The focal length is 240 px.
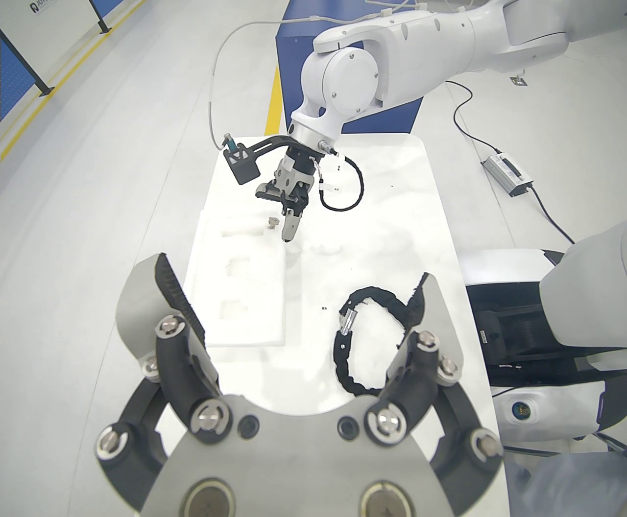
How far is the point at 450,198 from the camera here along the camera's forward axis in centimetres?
132.4

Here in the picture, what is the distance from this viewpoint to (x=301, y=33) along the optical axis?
56.1 centimetres

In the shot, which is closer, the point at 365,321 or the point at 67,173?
the point at 365,321

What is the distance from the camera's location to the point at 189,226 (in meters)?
1.305

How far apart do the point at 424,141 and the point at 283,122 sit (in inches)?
38.56

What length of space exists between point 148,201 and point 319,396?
152.0cm

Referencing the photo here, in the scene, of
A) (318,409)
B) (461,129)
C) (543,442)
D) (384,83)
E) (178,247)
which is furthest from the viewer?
(461,129)

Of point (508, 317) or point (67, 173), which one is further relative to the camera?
point (67, 173)

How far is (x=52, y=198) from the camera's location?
1.495m

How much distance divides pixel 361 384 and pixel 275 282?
0.241 metres

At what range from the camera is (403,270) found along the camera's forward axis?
0.497 metres

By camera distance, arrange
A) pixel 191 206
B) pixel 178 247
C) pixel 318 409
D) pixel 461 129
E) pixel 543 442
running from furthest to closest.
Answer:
pixel 461 129
pixel 191 206
pixel 178 247
pixel 543 442
pixel 318 409

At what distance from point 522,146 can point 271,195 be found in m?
1.974

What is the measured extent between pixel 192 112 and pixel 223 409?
2253 mm

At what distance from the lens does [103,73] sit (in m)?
2.237

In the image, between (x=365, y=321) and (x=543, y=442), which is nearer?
(x=365, y=321)

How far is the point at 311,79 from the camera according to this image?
31.0cm

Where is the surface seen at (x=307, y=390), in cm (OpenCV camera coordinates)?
(1.3, 22.3, 40.4)

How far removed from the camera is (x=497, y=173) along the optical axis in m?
1.336

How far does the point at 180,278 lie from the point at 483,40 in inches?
50.53

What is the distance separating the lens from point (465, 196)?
1319 mm

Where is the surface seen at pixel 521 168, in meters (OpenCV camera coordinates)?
(1.295, -0.553, 1.289)

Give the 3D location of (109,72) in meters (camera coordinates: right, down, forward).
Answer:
(-1.984, -1.979, 2.225)
